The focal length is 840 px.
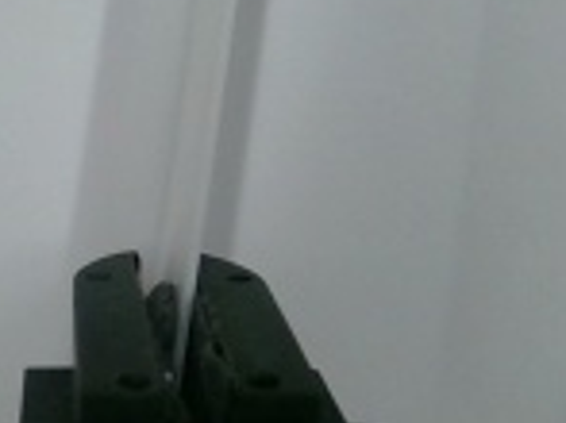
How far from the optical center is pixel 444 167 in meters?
0.21

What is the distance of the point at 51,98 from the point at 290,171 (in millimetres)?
57

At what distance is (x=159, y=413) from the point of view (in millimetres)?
78

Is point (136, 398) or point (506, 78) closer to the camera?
point (136, 398)

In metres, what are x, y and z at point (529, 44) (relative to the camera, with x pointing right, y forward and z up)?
(0.056, 0.221, 0.039)

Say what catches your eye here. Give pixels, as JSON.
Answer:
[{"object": "thin divider", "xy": [182, 105]}]

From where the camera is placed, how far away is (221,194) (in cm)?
19.5

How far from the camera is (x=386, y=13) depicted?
213 mm

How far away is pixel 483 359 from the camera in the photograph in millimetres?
208

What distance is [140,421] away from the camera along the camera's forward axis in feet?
0.25

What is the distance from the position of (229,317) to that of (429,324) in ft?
0.39

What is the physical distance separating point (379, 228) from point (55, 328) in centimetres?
7.9

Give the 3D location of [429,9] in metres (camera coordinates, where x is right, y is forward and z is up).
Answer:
(0.032, 0.216, 0.047)

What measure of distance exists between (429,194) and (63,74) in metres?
0.09

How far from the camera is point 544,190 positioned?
217 millimetres

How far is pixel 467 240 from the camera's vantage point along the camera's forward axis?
0.21 m
